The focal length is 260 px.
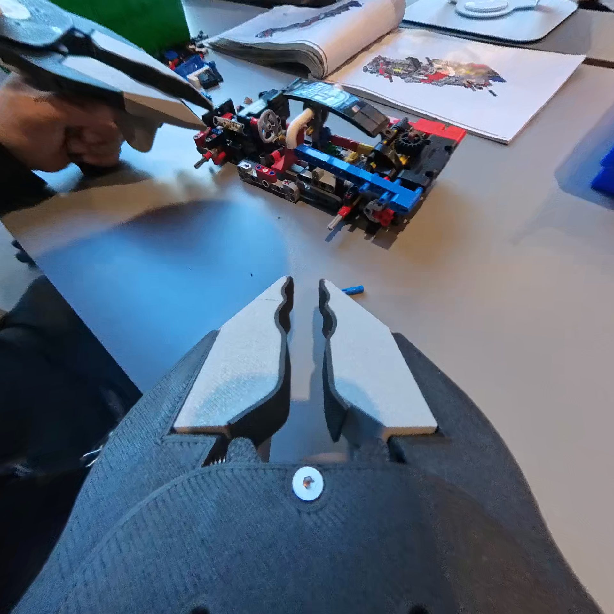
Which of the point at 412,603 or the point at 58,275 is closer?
the point at 412,603

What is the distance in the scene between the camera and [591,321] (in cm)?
16.7

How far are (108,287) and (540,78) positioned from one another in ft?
1.673

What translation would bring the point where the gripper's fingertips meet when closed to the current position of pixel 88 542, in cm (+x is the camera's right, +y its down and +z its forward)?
(-3.8, 5.5, -10.8)

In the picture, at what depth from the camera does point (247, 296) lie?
19.9 cm

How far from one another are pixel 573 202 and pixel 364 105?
7.53 inches

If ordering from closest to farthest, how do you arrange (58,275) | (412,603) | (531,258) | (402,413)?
(412,603)
(402,413)
(531,258)
(58,275)

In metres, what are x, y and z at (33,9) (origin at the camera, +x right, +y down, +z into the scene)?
(-0.213, -0.231, 0.201)

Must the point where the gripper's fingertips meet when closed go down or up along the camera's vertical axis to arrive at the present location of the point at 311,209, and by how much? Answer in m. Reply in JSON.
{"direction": "up", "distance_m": 0.076}

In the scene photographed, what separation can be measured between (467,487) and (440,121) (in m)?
0.349

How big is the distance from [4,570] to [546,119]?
535 mm

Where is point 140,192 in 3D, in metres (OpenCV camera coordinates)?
(-0.175, -0.120, 0.270)

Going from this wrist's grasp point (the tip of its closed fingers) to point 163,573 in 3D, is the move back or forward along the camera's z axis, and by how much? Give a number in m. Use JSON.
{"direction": "back", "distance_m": 0.113}

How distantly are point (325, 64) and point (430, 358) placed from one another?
0.382 m

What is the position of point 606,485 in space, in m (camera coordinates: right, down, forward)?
(0.149, 0.089, 0.128)

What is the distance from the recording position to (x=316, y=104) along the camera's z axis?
0.191 meters

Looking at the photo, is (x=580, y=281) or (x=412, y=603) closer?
(x=412, y=603)

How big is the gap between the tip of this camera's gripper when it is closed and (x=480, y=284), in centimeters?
13.1

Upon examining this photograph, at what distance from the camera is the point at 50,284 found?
0.755 feet

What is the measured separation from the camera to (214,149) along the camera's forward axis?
26.2 centimetres

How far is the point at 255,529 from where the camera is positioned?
4.4cm

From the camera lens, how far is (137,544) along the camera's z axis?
42 millimetres

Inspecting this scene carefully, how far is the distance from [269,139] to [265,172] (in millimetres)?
26

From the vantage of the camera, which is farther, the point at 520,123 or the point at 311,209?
the point at 520,123

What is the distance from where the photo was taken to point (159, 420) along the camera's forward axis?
0.065 metres

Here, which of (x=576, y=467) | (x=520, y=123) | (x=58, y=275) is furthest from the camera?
(x=520, y=123)

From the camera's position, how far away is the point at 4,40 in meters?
0.180
